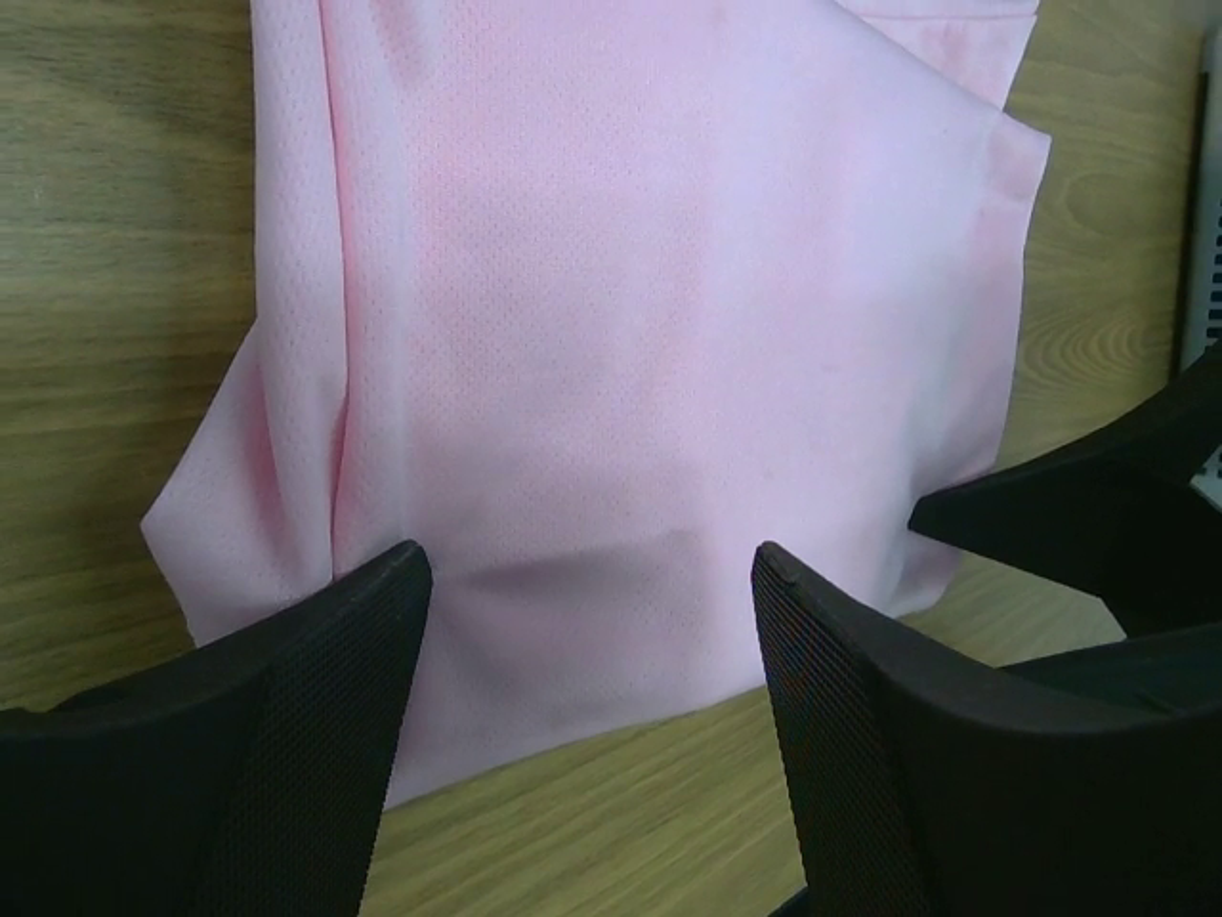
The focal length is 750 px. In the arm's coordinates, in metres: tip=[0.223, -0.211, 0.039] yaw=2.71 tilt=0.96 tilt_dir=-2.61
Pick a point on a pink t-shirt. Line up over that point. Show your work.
Pink t-shirt: pixel (642, 285)
Spot straight below the gripper: (544, 548)
Offset right in the image: about 0.024 m
Offset up in the image: about 0.055 m
Image right, in the arm's axes = (cos(yaw), sin(yaw)) = (cos(2.71), sin(2.71)) = (-0.908, 0.418)
Image up, in the arm's axes = (-sin(yaw), cos(yaw)) = (-0.418, -0.908)
Move = offset right * image right + offset up * image up = 0.024 * (-0.908, 0.418) + 0.055 * (-0.418, -0.908) = (-0.045, -0.040) m
New position = tip + move = (0.223, -0.211) + (-0.045, -0.040) = (0.178, -0.251) m
Length of the move = sqrt((-0.045)^2 + (-0.040)^2) = 0.060 m
Lined up before moving (within 0.02 m)? 0.060 >= 0.02, so no
